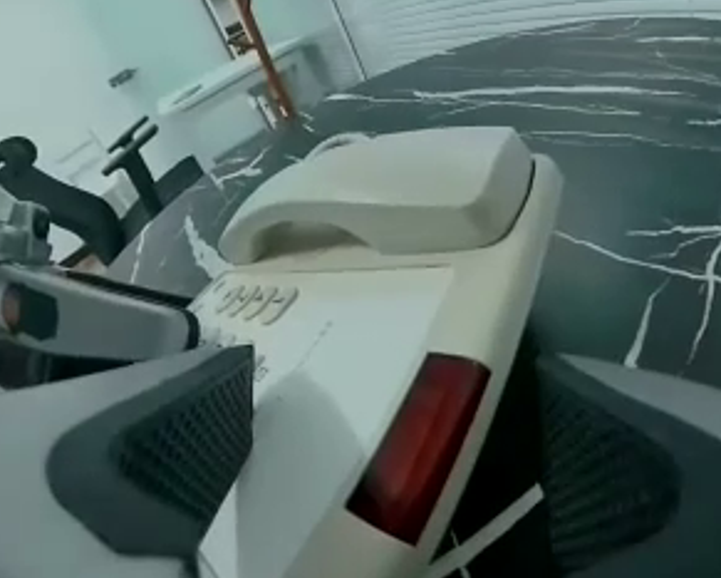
Q: Could you estimate how far the point at <325, 38> is from the camera, in mm? No need to be exact. Leave out the unit.
A: 1094
Q: distance from camera to the point at <219, 234>, in mm? No need to be exact. Leave out the unit.
A: 367
Q: For this image, determine the depth of the point at <90, 142>. [mm] No need to be exact. Leave out the unit.
A: 2516
Q: Estimate how far from the lens the point at <211, 204> is. [mm] No need to be exact. Leave out the unit.
A: 430
Q: In this image, is the point at <70, 8> over 820 mm away from the camera? Yes or no?
A: yes
Q: If I'm looking through this camera, how far away is the point at <526, 353>, in mm? No need to be exact. Leave out the unit.
A: 168
